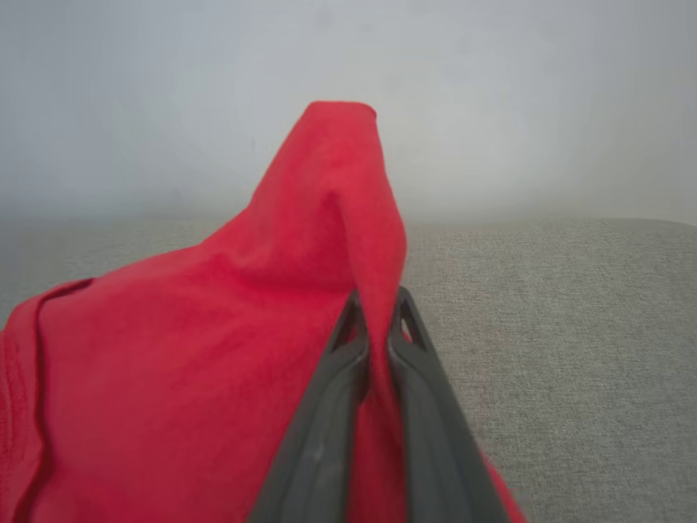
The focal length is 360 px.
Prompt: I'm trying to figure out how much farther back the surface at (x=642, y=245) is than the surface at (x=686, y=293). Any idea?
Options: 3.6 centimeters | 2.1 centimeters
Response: 3.6 centimeters

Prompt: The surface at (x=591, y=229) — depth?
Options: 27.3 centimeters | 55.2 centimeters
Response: 27.3 centimeters

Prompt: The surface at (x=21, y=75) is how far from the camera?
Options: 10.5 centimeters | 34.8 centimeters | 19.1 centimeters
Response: 34.8 centimeters

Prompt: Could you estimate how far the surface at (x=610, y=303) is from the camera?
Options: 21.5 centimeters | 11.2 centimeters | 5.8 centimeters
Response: 21.5 centimeters

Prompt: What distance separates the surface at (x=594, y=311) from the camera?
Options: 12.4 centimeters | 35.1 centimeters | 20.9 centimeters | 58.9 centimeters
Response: 20.9 centimeters

